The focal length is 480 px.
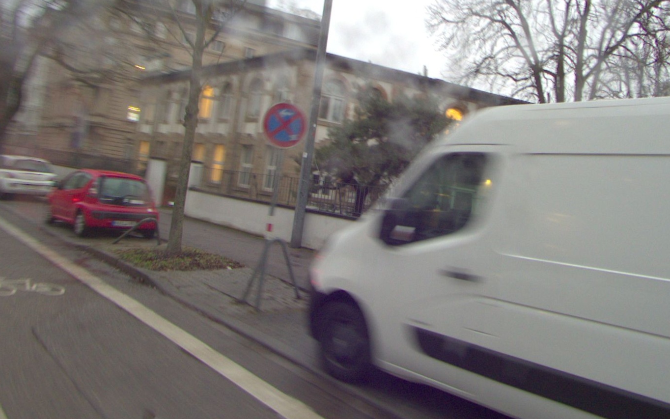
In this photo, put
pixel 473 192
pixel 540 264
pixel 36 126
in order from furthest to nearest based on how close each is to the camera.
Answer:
pixel 36 126, pixel 473 192, pixel 540 264

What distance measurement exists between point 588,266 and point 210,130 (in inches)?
1142

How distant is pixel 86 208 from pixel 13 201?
8755 mm

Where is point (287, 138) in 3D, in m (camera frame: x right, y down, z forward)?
(-0.61, -0.90, 6.40)

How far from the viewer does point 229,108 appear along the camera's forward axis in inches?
1117

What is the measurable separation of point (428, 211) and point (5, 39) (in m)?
24.6

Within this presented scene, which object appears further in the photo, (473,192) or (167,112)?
(167,112)

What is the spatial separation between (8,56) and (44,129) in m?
40.0

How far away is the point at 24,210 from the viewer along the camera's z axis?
15.4 meters

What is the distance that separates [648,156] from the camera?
2.72 meters

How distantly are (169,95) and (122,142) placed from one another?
13987 mm

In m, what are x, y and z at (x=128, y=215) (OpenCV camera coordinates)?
(-4.58, 0.13, 11.44)

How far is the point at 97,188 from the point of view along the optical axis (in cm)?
1118

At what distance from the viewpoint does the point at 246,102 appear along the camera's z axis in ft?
89.2

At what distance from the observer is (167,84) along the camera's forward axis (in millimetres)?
35085

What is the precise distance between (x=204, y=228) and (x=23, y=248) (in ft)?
20.1

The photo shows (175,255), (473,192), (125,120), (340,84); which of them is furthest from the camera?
(125,120)

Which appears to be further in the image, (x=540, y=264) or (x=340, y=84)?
(x=340, y=84)

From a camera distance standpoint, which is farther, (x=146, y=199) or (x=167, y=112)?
(x=167, y=112)

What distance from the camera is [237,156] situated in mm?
27519

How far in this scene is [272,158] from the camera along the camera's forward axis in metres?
25.7

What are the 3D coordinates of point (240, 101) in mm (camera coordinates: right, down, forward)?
(-5185, -5783, 27524)

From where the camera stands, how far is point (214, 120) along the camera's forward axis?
29.7 meters
